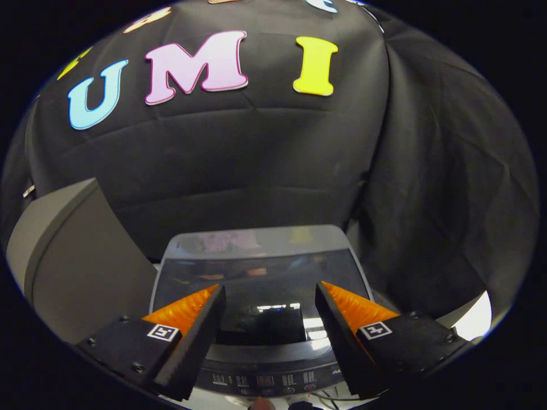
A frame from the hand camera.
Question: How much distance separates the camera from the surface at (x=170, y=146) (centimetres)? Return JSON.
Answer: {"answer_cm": 54.5}

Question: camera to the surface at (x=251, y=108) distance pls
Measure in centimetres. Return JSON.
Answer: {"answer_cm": 53.2}

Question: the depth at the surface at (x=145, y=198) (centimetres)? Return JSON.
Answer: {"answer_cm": 63.1}

